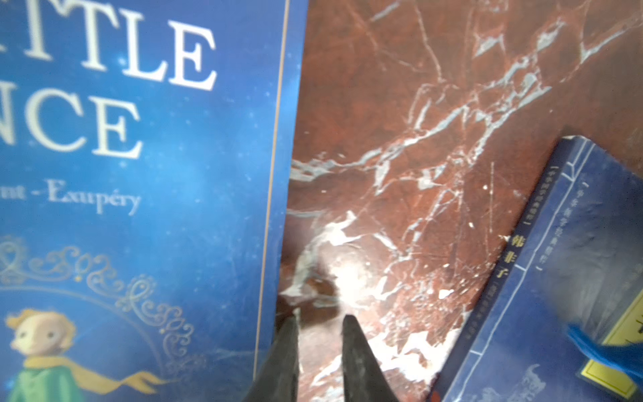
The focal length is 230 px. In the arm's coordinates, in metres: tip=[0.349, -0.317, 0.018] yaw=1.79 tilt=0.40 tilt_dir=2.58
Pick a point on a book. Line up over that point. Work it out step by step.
Book: pixel (148, 94)
Going straight down, the gripper lands at: (316, 316)
Error right in the image ≈ -0.050 m
Error up in the image ≈ 0.083 m
Image right, in the arm's axes = (cos(yaw), sin(yaw)) = (cos(1.79), sin(1.79)) = (-0.217, 0.976)
Image up, in the arm's axes = (-sin(yaw), cos(yaw)) = (-0.976, -0.217)
Move = error right × image right + error up × image up = -0.050 × (-0.217, 0.976) + 0.083 × (-0.976, -0.217) = (-0.070, -0.067) m
New position = tip + move = (0.349, -0.317) + (-0.070, -0.067) = (0.279, -0.384) m
Distance to move = √((-0.070)² + (-0.067)²) = 0.097 m
Lined up already (within 0.02 m)? 0.097 ≥ 0.02, so no
